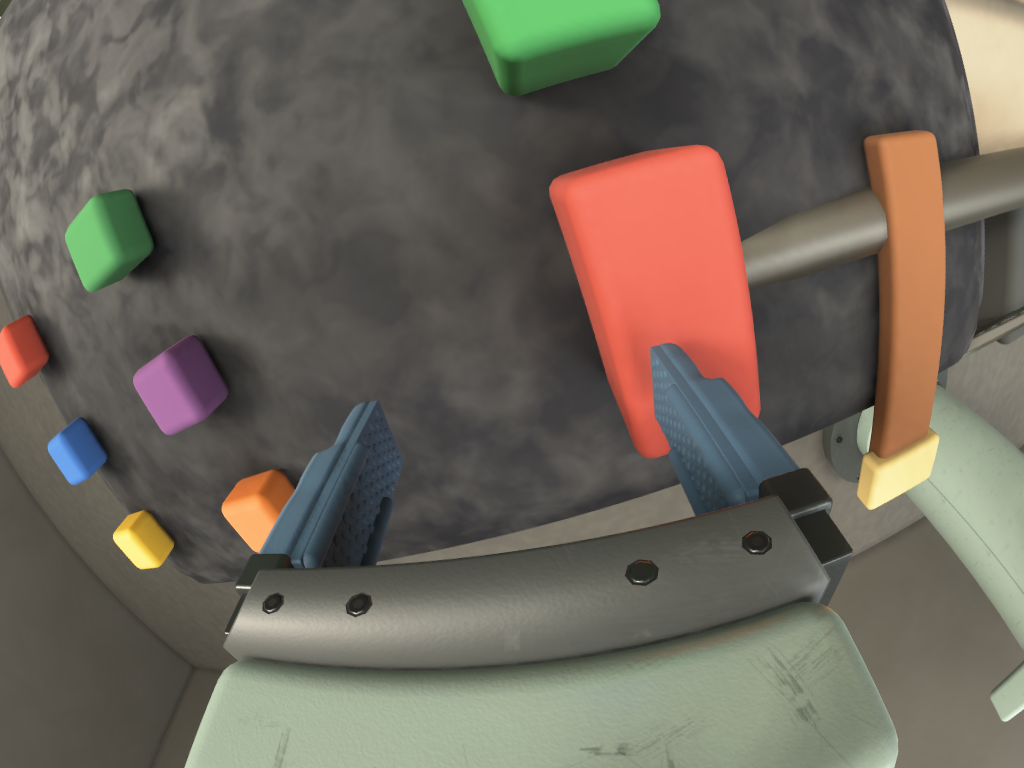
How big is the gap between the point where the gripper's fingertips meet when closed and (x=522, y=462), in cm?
13.1

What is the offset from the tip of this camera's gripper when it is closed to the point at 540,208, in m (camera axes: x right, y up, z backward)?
(0.012, 0.096, -0.054)

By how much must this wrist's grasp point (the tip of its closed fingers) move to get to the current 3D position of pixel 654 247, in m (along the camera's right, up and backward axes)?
(0.046, 0.054, 0.015)

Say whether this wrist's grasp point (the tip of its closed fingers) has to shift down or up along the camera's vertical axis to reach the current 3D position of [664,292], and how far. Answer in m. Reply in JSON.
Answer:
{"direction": "up", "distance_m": 0.040}

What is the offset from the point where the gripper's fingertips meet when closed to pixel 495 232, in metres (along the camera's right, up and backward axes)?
(-0.011, 0.085, -0.060)

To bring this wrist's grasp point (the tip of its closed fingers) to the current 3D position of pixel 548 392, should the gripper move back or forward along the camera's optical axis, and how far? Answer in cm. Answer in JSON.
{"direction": "forward", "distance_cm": 10.1}

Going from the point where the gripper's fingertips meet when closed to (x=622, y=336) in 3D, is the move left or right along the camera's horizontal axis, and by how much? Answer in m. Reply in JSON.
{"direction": "right", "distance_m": 0.037}

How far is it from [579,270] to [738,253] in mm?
67

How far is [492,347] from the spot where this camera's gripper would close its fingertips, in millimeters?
94

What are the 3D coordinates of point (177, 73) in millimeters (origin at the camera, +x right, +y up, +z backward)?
(-197, 183, -161)

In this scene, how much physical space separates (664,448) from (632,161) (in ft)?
0.371

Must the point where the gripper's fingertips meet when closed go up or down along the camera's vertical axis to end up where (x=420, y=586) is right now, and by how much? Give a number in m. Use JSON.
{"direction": "down", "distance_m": 0.023}

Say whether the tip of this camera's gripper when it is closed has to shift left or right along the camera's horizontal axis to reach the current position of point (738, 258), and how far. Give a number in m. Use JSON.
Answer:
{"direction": "right", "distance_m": 0.079}

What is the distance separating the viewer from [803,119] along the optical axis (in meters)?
0.176

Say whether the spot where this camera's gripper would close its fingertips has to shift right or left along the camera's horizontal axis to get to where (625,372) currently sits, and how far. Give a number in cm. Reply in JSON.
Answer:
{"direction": "right", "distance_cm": 4.0}

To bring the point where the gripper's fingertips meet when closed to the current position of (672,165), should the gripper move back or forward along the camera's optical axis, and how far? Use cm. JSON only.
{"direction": "back", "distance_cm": 2.7}

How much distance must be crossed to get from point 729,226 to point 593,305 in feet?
0.201

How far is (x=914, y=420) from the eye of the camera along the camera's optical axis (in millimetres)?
239

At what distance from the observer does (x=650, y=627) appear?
48 millimetres

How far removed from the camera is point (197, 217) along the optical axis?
203mm
